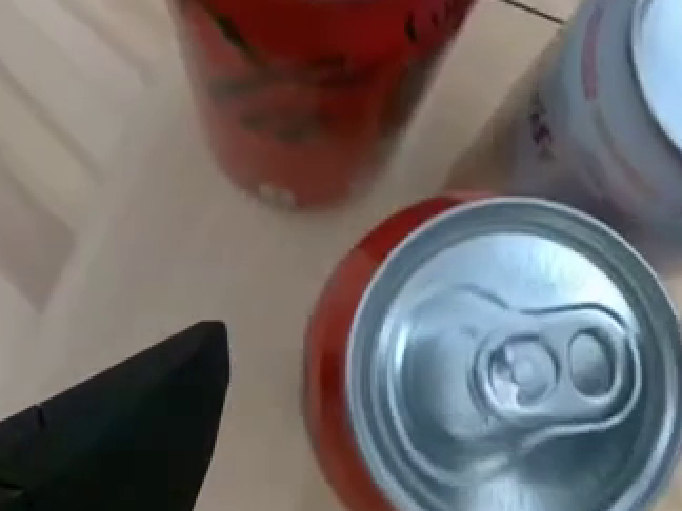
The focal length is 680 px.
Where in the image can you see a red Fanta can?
[499,379]

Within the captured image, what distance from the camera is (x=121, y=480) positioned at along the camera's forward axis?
77mm

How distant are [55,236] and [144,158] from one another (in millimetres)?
64

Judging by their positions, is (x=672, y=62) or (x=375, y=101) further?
(x=375, y=101)

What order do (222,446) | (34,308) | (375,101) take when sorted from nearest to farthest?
1. (375,101)
2. (222,446)
3. (34,308)

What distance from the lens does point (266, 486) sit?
21.1 centimetres

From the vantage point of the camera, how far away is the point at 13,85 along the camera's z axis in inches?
10.91

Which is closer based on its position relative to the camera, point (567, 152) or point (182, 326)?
point (567, 152)

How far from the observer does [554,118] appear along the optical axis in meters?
0.13

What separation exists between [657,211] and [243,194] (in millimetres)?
139

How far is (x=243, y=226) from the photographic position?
0.23 m

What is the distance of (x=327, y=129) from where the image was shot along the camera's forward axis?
0.15 m

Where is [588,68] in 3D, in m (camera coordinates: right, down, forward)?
(0.045, -0.034, 0.119)

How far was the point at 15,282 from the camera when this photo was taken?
263 millimetres

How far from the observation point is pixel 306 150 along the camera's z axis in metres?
0.17

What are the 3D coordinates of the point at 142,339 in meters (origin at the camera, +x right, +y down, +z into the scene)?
(-0.060, 0.026, 0.216)
